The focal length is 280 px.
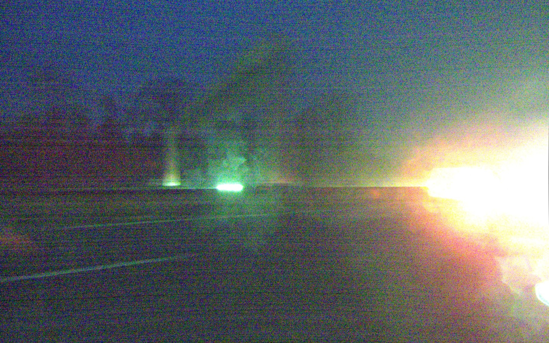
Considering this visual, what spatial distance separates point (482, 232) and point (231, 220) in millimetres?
6763

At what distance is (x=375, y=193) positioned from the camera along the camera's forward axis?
14877 mm

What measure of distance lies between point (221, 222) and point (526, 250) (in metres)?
7.17

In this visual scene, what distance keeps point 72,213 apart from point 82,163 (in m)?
36.9

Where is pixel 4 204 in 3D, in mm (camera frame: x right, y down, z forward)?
(-7183, 773, 7425)

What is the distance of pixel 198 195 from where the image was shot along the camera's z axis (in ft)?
33.0

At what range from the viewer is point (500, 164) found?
22.8 feet

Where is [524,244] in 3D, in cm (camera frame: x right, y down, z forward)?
(548, 151, 623)

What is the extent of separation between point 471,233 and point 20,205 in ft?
37.4

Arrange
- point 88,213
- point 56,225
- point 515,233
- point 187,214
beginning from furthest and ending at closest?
point 187,214, point 88,213, point 56,225, point 515,233

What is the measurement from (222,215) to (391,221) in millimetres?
5518

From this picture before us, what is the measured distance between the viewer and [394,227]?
790 cm

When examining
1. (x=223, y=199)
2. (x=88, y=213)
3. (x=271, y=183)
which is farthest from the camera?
(x=271, y=183)

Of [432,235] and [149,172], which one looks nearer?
[432,235]

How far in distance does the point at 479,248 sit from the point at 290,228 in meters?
4.19

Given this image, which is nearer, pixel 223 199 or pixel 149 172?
pixel 223 199

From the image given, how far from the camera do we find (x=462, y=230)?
7568 mm

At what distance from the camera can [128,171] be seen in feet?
128

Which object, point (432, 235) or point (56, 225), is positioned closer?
point (432, 235)

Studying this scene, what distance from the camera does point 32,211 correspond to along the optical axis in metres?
7.71

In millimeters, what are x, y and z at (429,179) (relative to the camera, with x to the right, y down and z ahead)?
(6855, 258, 12600)

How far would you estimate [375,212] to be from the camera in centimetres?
1066

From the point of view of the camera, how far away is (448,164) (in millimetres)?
12415
